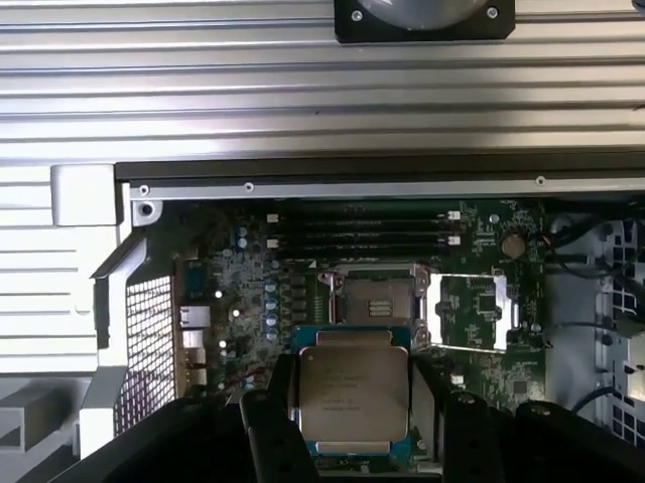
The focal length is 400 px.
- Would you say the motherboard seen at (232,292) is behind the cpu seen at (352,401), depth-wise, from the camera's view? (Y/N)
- Y
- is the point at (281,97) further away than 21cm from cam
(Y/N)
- Y
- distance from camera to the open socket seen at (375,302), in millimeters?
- ~337mm
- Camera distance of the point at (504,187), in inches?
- ~7.4in
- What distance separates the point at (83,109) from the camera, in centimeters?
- ~35.6cm
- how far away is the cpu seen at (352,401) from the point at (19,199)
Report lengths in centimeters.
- ~36.9cm
